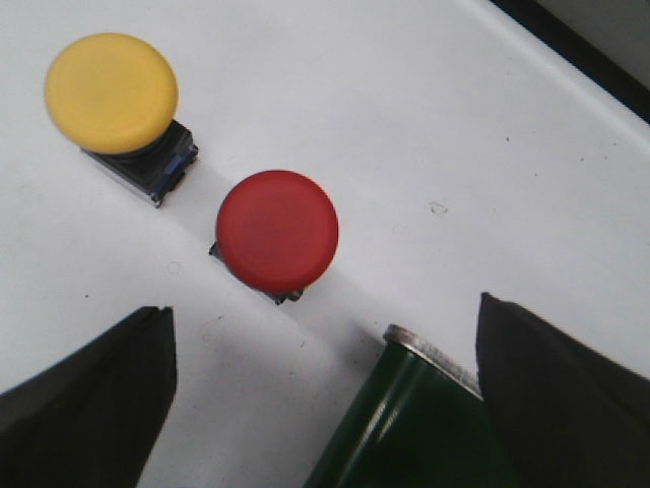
Prompt: For my lab report, what is the width of the red button at (x=276, y=221)?
[1] 37 mm
[2] 20 mm
Response: [1] 37 mm

